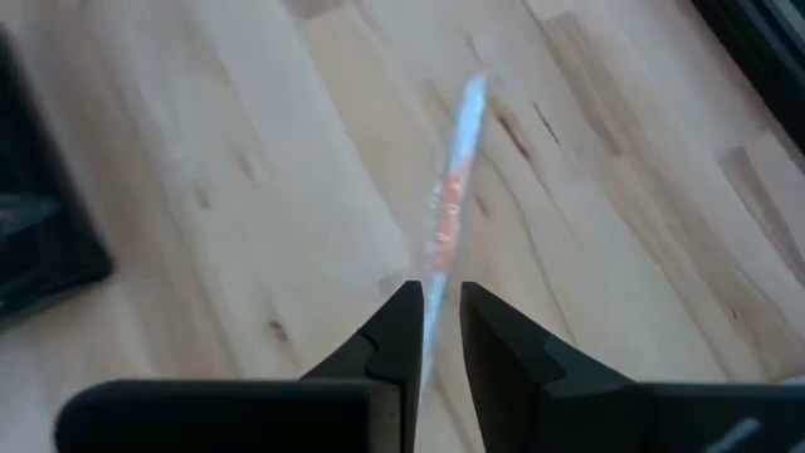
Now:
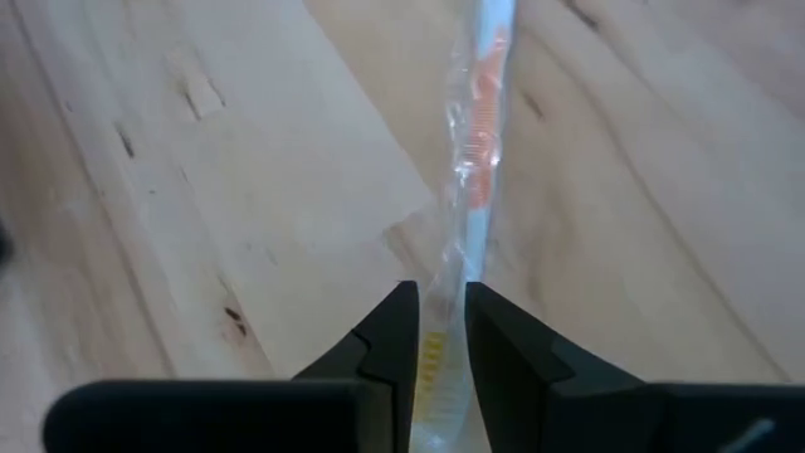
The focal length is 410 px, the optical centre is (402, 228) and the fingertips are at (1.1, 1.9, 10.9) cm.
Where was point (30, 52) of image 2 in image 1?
[126, 116]
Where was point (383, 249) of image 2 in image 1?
[377, 292]
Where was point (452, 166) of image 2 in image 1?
[426, 240]
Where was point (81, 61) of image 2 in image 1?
[165, 128]
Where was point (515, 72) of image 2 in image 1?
[473, 181]
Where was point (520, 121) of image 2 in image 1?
[472, 215]
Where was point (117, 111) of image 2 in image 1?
[193, 173]
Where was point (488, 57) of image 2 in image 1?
[457, 167]
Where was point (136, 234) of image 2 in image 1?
[207, 262]
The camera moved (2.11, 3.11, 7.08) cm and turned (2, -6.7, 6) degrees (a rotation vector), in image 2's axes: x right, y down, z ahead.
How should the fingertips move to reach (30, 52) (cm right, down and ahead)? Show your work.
Match in image 1: (126, 116)
Lens distortion: small
With the camera's turn undone = (126, 116) rotated by (-2, 6.7, -6) degrees = (184, 163)
Parallax in x = 184 - 30 = 154 px
Pixels from centre = 184 - 402 = -218 px
Depth = (focal length * move right - pixels from centre * move ahead) / parallax = (410 * 2.11 - (-218) * 7.08) / 154 = (865.1 - (-1543.44)) / 154 = 2408.54 / 154 = 15.6 cm
Right of the camera = (x - centre x) * depth / focal length = (30 - 402) * 15.6 / 410 = -14.2 cm
Down from the camera = (y - centre y) * depth / focal length = (52 - 228) * 15.6 / 410 = -6.7 cm
From the fingertips = (right, down, depth) - fingertips = (-14.2, -6.7, 15.6) - (1.1, 1.9, 10.9) = (-15.3, -8.6, 4.7) cm
Would the fingertips close on that exact spot? no
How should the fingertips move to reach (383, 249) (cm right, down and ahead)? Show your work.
Match in image 1: (377, 292)
Lens distortion: small
With the camera's turn undone = (377, 292) rotated by (-2, 6.7, -6) degrees = (433, 307)
Parallax in y = 307 - 249 = 58 px
Pixels from centre = 307 - 228 = 79 px
Depth = (focal length * move down - pixels from centre * move ahead) / parallax = (410 * 3.11 - 79 * 7.08) / 58 = (1275.1 - 559.32) / 58 = 715.78 / 58 = 12.3 cm
Right of the camera = (x - centre x) * depth / focal length = (383 - 402) * 12.3 / 410 = -0.6 cm
Down from the camera = (y - centre y) * depth / focal length = (249 - 228) * 12.3 / 410 = 0.6 cm
From the fingertips = (right, down, depth) - fingertips = (-0.6, 0.6, 12.3) - (1.1, 1.9, 10.9) = (-1.7, -1.3, 1.4) cm
Would the fingertips close on that exact spot? no
